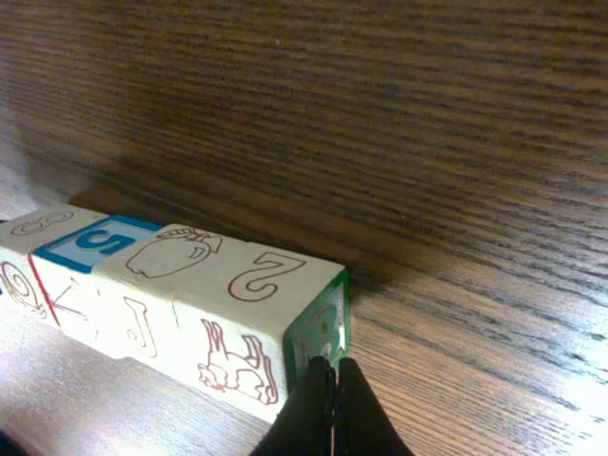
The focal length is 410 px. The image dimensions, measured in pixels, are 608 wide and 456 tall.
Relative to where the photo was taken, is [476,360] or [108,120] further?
[108,120]

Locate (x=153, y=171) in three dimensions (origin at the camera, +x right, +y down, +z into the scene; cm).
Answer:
(-4.5, -1.7, 12.8)

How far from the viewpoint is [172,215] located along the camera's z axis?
13.2 cm

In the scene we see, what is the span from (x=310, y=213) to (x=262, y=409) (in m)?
0.05

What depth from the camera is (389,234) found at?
93 millimetres

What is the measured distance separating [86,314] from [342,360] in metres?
0.08

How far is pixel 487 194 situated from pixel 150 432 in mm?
219

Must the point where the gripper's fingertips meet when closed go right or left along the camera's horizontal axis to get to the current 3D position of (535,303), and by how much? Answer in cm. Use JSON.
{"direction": "right", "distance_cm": 4.2}

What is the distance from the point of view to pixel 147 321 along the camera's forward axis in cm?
10.6

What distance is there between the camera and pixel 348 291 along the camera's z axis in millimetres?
106

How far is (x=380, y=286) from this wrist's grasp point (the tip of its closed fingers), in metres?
0.03

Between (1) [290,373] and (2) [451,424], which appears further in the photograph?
(2) [451,424]

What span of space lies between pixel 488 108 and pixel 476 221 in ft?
0.07

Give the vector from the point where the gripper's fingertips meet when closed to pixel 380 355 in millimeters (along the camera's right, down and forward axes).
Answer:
(15, 0, 16)

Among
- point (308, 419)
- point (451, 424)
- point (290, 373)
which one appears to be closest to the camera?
point (308, 419)

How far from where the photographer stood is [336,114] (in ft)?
0.29

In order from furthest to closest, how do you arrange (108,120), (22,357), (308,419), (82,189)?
1. (22,357)
2. (82,189)
3. (108,120)
4. (308,419)

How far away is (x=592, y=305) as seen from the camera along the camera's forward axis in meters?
0.07

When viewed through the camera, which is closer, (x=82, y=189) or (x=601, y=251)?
(x=601, y=251)

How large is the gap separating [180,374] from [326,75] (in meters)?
0.08

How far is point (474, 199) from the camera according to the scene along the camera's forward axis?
3.12 inches

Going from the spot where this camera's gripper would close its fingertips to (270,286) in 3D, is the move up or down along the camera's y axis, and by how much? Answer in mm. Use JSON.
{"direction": "up", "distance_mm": 21}

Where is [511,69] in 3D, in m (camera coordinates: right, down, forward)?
(0.035, -0.027, 0.067)

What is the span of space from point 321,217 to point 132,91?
66 mm

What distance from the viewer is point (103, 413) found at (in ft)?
0.81

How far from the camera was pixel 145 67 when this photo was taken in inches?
4.41

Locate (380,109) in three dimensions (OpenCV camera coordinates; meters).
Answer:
(0.016, -0.024, 0.082)
